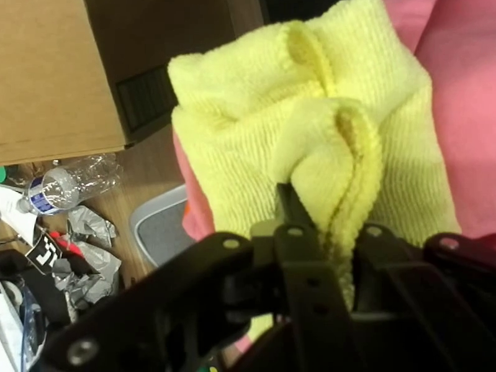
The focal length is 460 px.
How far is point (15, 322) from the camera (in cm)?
84.3
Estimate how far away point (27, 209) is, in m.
0.74
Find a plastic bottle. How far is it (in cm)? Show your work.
Location: (76, 181)
Edge pixels: (59, 165), (77, 204)
Span in the image = sqrt((77 - 59)^2 + (204 - 165)^2) = 43 px
True span: about 6.6 cm
Depth = focal length * true span / span in the image = 460 * 6.6 / 43 = 70.6 cm
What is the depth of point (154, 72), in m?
0.37
